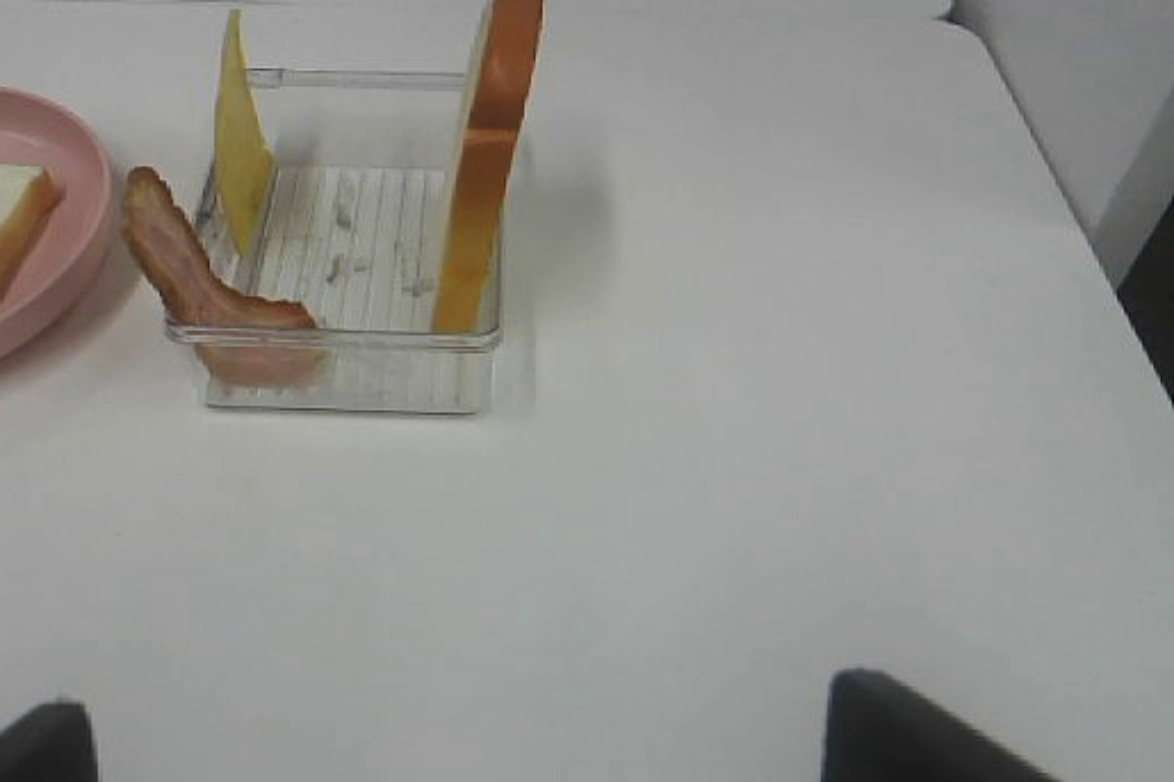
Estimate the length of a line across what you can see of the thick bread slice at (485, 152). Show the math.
Real span ≈ 2.2 cm
Endpoints: (456, 146), (512, 158)
Apparent span = √((512 - 456)² + (158 - 146)²) = 57 px
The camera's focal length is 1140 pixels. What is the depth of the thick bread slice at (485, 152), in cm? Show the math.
Distance from the camera = focal length · real span / apparent span = 1140 · 2.2 / 57 = 44.0 cm
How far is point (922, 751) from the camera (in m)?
0.10
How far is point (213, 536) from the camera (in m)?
0.44
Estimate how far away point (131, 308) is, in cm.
52.0
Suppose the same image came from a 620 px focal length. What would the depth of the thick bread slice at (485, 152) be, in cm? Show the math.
Distance from the camera = focal length · real span / apparent span = 620 · 2.2 / 57 = 23.9 cm
